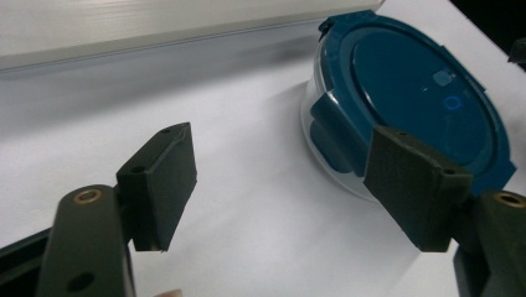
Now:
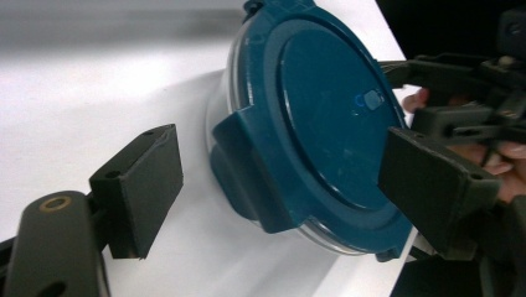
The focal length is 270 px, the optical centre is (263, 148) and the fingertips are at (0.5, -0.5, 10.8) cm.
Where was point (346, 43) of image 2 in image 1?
[409, 37]
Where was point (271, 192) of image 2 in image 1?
[359, 146]
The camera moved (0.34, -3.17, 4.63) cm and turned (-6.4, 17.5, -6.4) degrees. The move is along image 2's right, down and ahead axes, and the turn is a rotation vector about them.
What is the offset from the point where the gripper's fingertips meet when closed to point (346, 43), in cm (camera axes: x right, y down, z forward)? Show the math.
In image 1: (409, 37)
Lens distortion: small
Without the rotation = (409, 37) rotated by (6.4, -17.5, 6.4) degrees = (331, 27)
Shift in y = 27 − 43 = -16 px
Pixels from centre = 27 − 148 = -121 px
Depth = (focal length × move down − pixels from centre × move ahead) / shift = (270 × (-3.17) − (-121) × 4.63) / (-16) = (-855.9 − (-560.23)) / (-16) = -295.67 / (-16) = 18.5 cm
Right of the camera = (x − centre x) × depth / focal length = (346 − 263) × 18.5 / 270 = 5.7 cm
Down from the camera = (y − centre y) × depth / focal length = (43 − 148) × 18.5 / 270 = -7.2 cm
Offset = (right, down, depth) − fingertips = (5.7, -7.2, 18.5) − (0.5, -0.5, 10.8) = (5.2, -6.7, 7.7) cm
Between the fingers? no
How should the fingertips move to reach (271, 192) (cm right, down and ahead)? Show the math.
In image 1: (359, 146)
Lens distortion: small
Without the rotation = (359, 146) rotated by (6.4, -17.5, 6.4) degrees = (274, 122)
Shift in y = 122 − 192 = -70 px
Pixels from centre = 122 − 148 = -26 px
Depth = (focal length × move down − pixels from centre × move ahead) / shift = (270 × (-3.17) − (-26) × 4.63) / (-70) = (-855.9 − (-120.38)) / (-70) = -735.52 / (-70) = 10.5 cm
Right of the camera = (x − centre x) × depth / focal length = (271 − 263) × 10.5 / 270 = 0.3 cm
Down from the camera = (y − centre y) × depth / focal length = (192 − 148) × 10.5 / 270 = 1.7 cm
Offset = (right, down, depth) − fingertips = (0.3, 1.7, 10.5) − (0.5, -0.5, 10.8) = (-0.2, 2.2, -0.3) cm
Between the fingers? no
